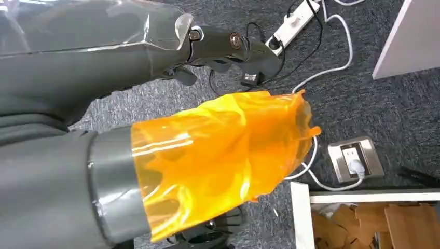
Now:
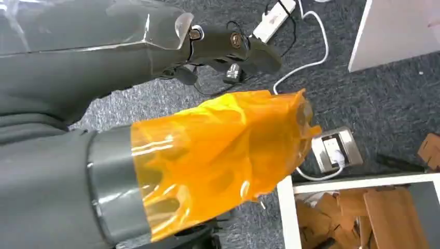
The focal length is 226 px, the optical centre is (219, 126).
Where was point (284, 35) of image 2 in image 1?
[306, 39]
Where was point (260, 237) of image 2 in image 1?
[271, 245]
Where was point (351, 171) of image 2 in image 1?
[370, 183]
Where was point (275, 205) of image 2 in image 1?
[288, 213]
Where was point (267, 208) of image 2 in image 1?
[280, 216]
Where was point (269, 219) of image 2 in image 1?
[281, 227]
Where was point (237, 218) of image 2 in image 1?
[248, 223]
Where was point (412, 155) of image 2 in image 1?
[438, 170]
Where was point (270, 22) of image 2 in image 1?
[292, 24]
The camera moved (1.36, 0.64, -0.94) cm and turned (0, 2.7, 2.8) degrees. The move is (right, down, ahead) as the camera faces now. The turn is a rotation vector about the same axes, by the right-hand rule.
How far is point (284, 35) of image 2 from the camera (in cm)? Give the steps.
In image 1: (306, 39)
Lens distortion: small
With the camera's turn undone = (306, 39) rotated by (0, -2.7, -2.8) degrees = (290, 37)
Disparity in x = 290 - 284 = 6 px, too small to triangulate
Depth ≈ 66.8 cm
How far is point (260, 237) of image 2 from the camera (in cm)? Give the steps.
In image 1: (271, 245)
Lens distortion: small
With the camera's turn undone = (271, 245) rotated by (0, -2.7, -2.8) degrees = (266, 241)
Disparity in x = 266 - 260 = 6 px, too small to triangulate
Depth ≈ 57.0 cm
